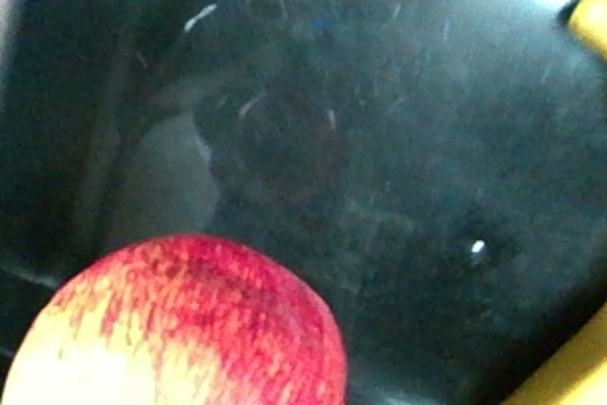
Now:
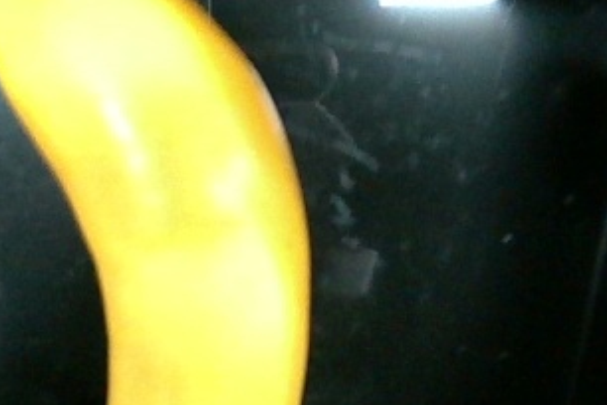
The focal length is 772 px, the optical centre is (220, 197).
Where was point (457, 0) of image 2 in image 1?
out of view
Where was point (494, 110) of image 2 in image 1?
out of view
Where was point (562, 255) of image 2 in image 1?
out of view
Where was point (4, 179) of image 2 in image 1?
[593, 150]
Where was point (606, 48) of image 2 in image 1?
out of view
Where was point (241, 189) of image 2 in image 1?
out of view
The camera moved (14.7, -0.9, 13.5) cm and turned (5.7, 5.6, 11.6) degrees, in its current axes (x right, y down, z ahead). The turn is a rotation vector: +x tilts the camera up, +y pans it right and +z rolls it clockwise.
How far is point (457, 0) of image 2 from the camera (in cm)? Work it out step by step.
In image 1: out of view, so can't triangulate
Depth by eye ≈ 14.8 cm
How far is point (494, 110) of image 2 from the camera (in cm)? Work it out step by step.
In image 1: out of view, so can't triangulate
Depth by eye ≈ 15.2 cm
